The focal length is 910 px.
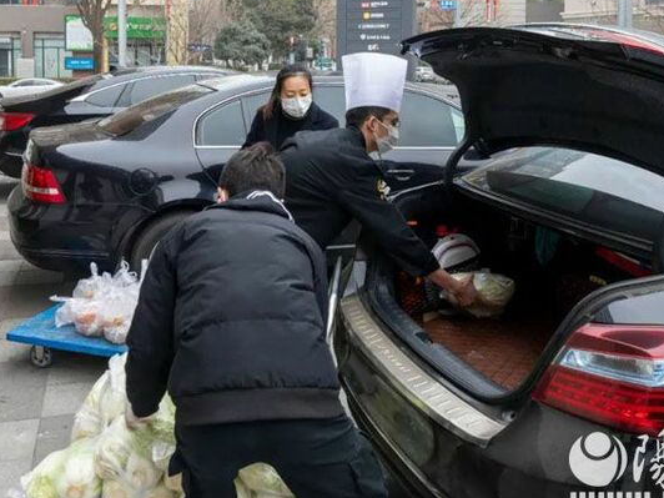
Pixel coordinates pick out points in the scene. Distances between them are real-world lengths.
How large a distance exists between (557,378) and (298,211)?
1603mm

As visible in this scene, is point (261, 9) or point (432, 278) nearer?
point (432, 278)

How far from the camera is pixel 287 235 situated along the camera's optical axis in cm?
245

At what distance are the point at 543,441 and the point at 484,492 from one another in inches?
8.8

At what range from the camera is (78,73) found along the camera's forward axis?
168 ft

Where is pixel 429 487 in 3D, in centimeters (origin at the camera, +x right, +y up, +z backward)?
(27, -65, -250)

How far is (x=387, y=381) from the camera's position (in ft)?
9.08

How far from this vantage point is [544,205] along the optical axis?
10.5 ft

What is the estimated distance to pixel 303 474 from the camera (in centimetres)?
237

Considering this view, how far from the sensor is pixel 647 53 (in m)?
2.21

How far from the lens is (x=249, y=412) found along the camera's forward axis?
2.26 meters

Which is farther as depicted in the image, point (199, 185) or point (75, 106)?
point (75, 106)

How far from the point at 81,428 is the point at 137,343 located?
3.44ft

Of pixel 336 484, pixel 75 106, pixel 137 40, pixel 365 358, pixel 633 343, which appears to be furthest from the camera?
pixel 137 40

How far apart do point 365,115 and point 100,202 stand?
250 centimetres

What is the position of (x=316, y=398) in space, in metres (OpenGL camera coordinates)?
(-0.04, -0.38, -2.32)

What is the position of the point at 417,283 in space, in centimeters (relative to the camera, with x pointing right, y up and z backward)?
(35, -14, -373)

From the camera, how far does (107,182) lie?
18.1 feet

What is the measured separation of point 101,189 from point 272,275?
135 inches

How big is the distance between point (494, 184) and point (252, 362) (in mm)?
1666

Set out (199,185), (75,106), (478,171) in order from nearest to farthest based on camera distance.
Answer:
(478,171)
(199,185)
(75,106)

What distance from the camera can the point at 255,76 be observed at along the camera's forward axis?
6476 millimetres

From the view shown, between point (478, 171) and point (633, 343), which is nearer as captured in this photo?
point (633, 343)
